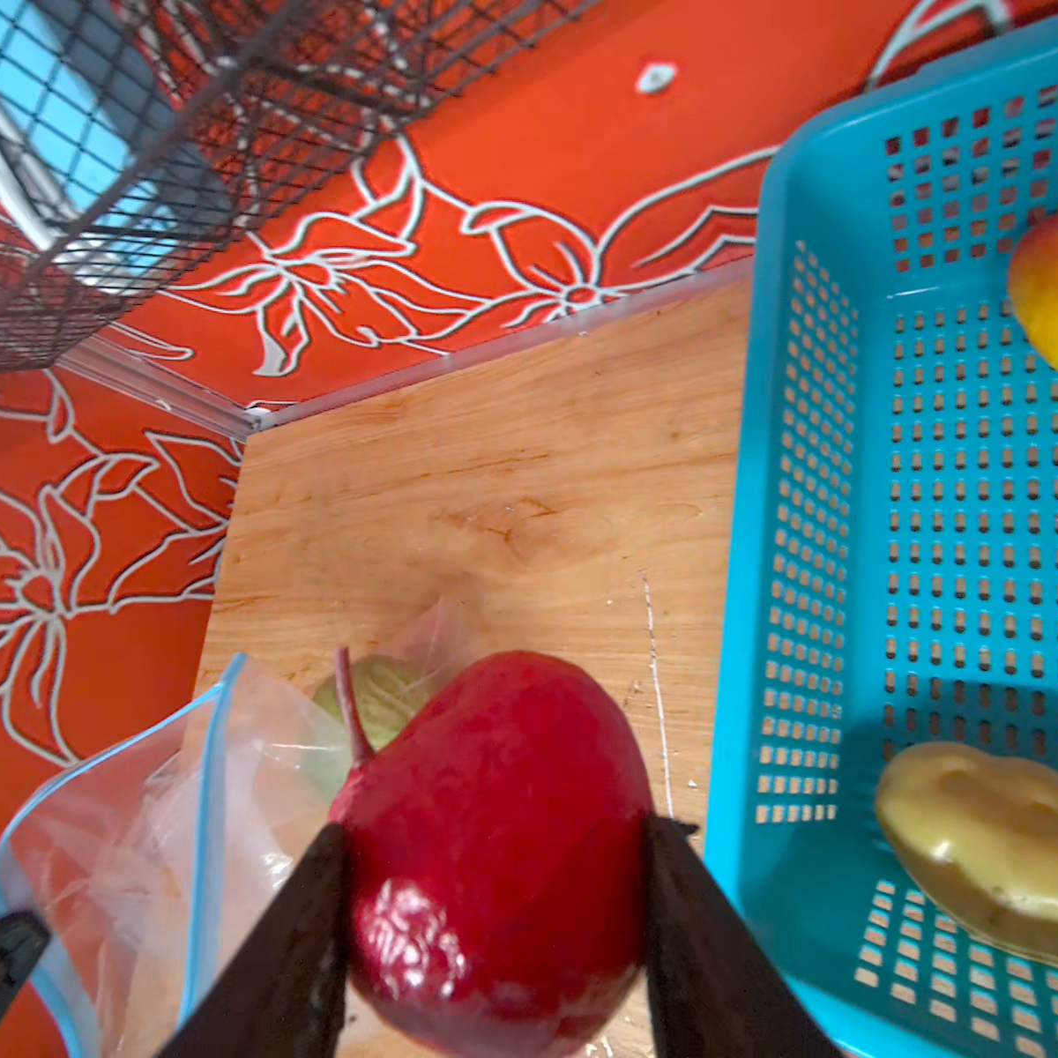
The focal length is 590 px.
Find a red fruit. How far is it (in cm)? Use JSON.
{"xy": [493, 817], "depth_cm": 8.0}
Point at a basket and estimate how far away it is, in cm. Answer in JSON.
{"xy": [980, 512], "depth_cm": 28.9}
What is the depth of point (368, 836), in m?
0.082
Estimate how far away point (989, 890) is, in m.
0.211
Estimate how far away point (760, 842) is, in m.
0.233
